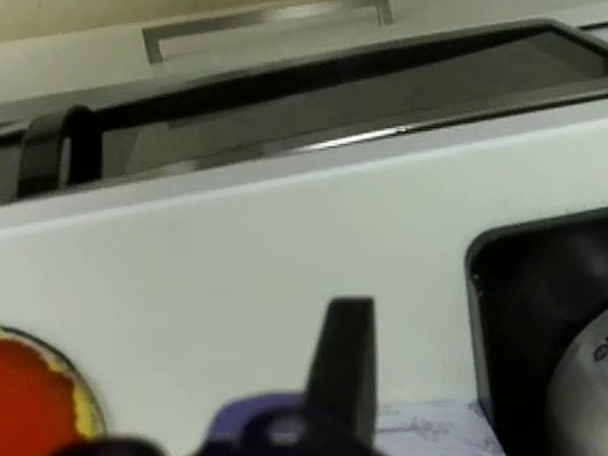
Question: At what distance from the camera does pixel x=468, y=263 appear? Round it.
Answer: Approx. 51 cm

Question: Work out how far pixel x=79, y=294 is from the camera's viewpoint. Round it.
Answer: Approx. 51 cm

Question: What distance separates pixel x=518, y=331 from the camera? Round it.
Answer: Approx. 52 cm

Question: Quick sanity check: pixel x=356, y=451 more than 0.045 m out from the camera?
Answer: Yep

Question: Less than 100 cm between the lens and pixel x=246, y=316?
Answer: Yep

